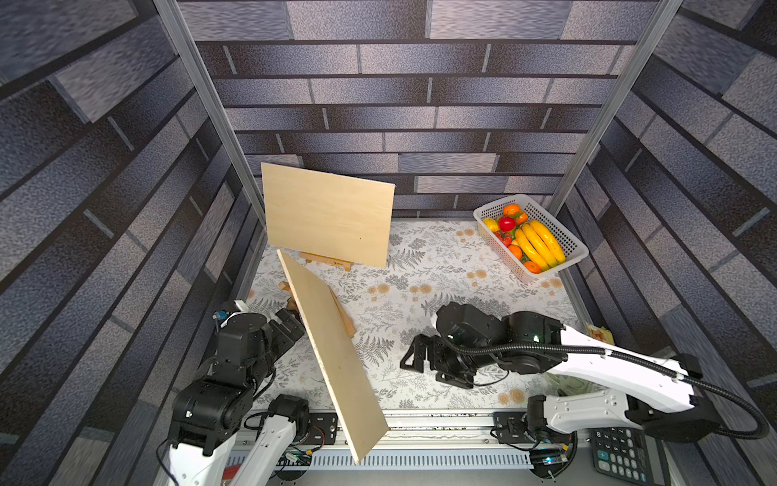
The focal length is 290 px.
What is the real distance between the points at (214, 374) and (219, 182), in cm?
71.0
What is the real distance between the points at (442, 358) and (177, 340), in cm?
68.3
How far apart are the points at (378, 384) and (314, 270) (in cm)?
46.4
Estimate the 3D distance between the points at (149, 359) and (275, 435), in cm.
34.6
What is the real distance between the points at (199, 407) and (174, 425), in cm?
3.9
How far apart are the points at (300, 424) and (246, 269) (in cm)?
66.5
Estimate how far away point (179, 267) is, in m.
0.766
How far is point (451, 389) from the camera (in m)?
0.818
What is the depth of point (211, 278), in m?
0.902
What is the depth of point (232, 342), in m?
0.423
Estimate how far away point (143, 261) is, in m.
0.648
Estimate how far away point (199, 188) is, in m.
0.844
